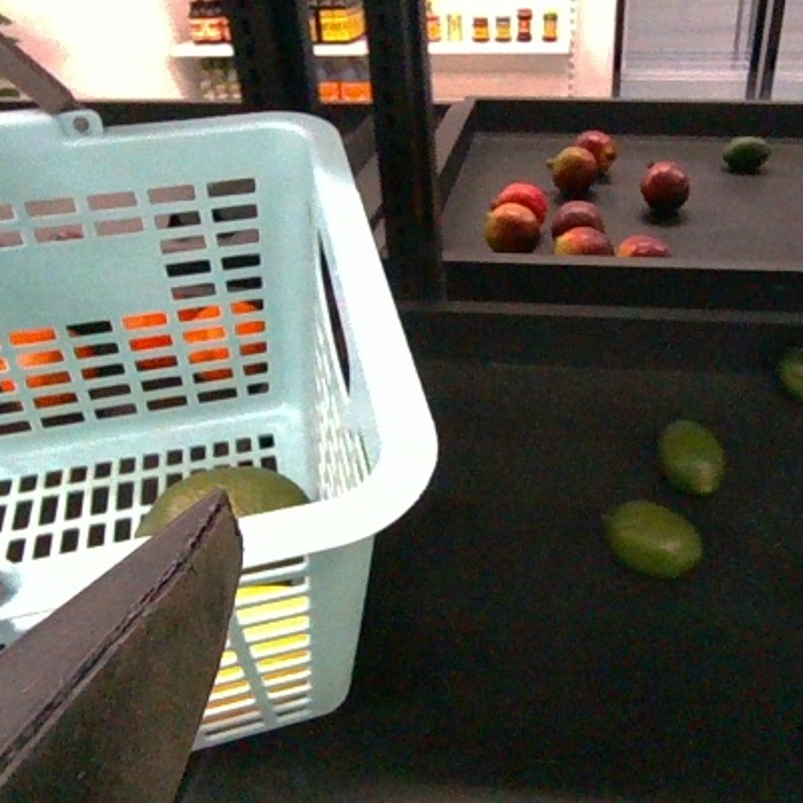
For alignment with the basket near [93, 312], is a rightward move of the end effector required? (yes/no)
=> No
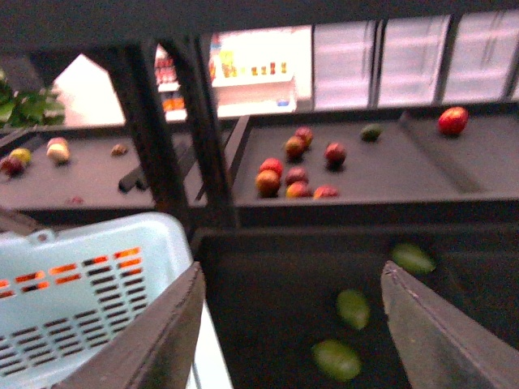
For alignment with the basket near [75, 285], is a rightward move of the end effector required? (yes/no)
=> No
